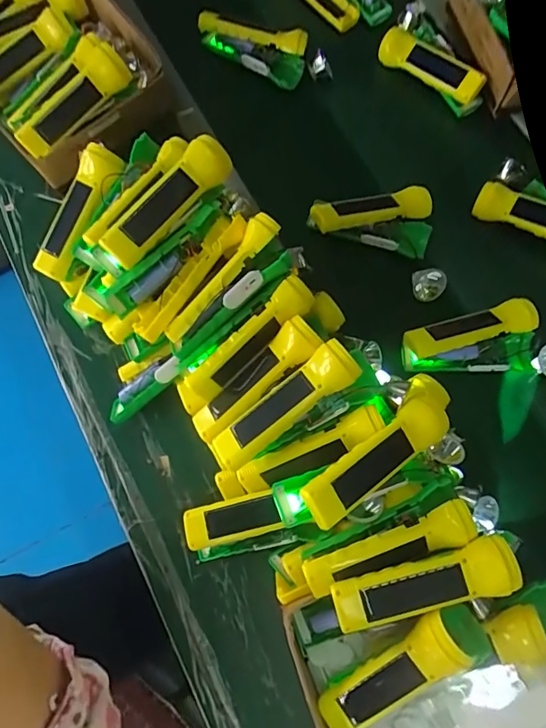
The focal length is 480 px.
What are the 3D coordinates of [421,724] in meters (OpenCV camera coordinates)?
(0.148, 0.360, 0.480)

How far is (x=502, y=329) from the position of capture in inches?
24.64

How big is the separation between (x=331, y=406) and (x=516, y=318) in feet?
1.04

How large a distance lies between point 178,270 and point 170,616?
0.40 meters

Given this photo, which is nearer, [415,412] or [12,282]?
[415,412]

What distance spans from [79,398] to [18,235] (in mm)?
275

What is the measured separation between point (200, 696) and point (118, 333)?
416mm

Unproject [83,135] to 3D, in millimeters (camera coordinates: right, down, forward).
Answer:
(-273, -330, 695)

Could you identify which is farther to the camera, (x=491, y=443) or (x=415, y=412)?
(x=491, y=443)

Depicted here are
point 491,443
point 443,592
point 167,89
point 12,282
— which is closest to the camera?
point 443,592

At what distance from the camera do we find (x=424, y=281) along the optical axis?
66.8cm

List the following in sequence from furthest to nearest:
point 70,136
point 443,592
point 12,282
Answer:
1. point 12,282
2. point 70,136
3. point 443,592

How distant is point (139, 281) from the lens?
1.756ft

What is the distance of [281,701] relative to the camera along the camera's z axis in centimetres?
52.0

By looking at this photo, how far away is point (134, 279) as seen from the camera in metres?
0.53

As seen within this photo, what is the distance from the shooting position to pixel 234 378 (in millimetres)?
539

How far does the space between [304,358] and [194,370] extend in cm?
12.2

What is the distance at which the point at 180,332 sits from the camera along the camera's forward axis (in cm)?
50.8

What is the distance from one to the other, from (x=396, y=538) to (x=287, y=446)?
5.38 inches

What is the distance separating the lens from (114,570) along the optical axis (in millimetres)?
746

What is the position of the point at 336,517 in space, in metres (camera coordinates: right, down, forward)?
(0.057, 0.139, 0.434)

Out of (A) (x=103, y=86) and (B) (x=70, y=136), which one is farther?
(A) (x=103, y=86)

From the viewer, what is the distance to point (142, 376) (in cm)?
57.2
